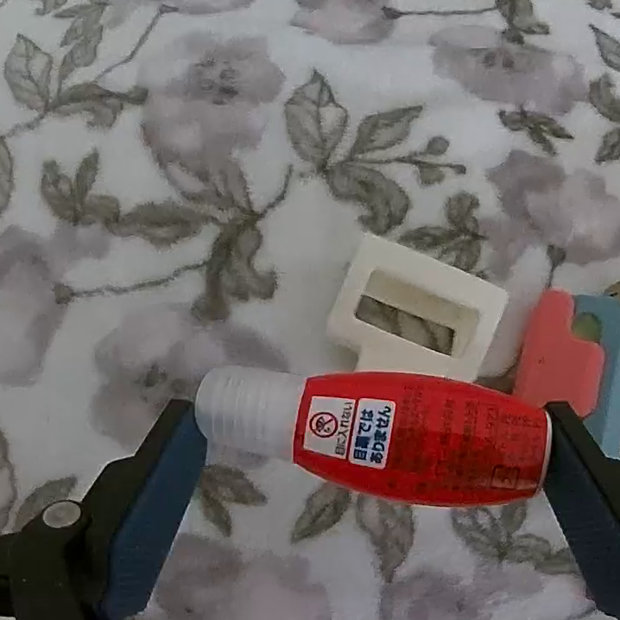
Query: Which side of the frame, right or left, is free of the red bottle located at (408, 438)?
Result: left
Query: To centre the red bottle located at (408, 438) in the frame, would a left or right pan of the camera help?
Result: right
